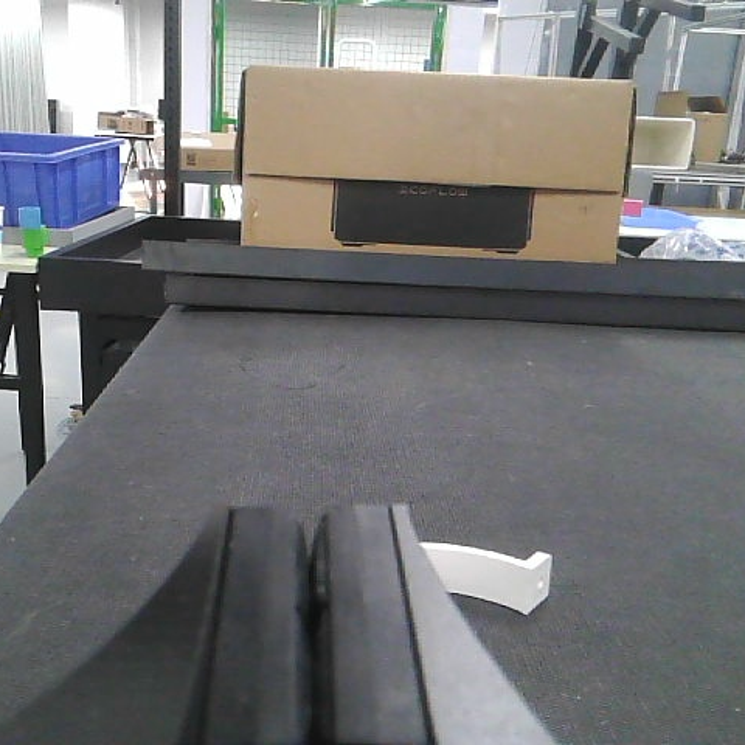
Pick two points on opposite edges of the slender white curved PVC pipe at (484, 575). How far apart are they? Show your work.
Real size ≈ 2.6 cm
Edges: (482, 599), (487, 550)
Size in the image = sqrt((487 - 482)^2 + (599 - 550)^2) = 49 px
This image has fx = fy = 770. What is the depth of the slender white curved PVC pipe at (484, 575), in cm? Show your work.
Depth = focal length * real size / size in the image = 770 * 2.6 / 49 = 40.9 cm
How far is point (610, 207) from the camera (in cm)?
92.9
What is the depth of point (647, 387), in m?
0.73
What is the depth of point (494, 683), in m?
0.08
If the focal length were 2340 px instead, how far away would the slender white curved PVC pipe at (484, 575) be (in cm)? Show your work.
Depth = focal length * real size / size in the image = 2340 * 2.6 / 49 = 124.2 cm
